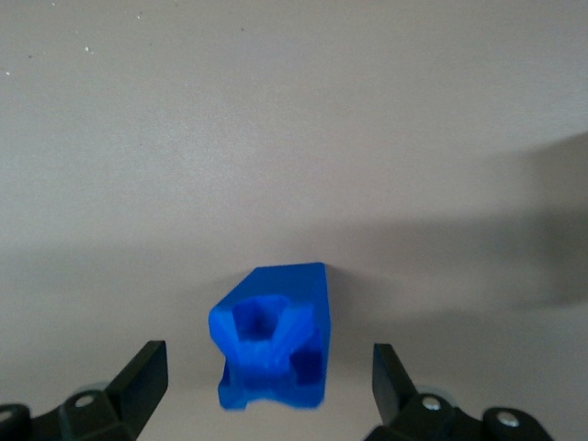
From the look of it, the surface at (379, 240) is 0.209 metres from the camera.
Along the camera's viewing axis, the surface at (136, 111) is 0.222 metres out.
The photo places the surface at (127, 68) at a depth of 0.221 metres.
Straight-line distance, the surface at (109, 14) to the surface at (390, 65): 0.176 metres.
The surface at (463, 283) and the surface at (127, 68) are 0.243 metres apart.
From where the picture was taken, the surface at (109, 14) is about 0.219 metres away.
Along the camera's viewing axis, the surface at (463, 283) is 0.205 metres out.
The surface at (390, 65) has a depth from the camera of 0.201 metres.
